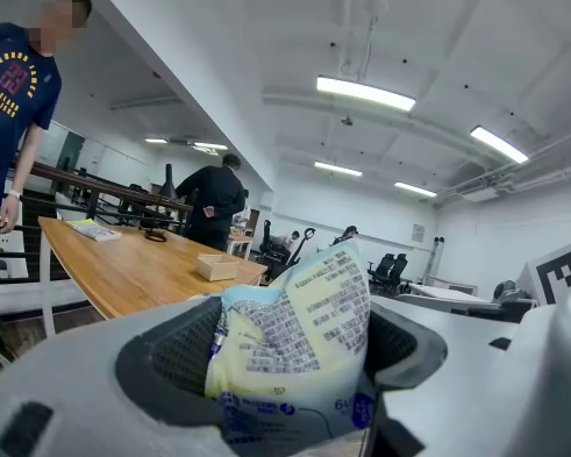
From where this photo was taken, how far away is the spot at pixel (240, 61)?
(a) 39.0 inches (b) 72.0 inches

b

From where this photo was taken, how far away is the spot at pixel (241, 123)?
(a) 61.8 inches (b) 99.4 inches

b

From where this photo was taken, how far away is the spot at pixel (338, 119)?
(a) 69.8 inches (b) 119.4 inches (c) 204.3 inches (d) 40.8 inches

b

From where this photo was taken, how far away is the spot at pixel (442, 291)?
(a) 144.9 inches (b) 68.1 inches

b

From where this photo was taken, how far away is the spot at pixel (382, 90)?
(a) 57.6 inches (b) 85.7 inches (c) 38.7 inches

a

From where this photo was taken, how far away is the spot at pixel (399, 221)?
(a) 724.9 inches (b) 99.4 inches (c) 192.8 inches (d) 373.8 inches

c

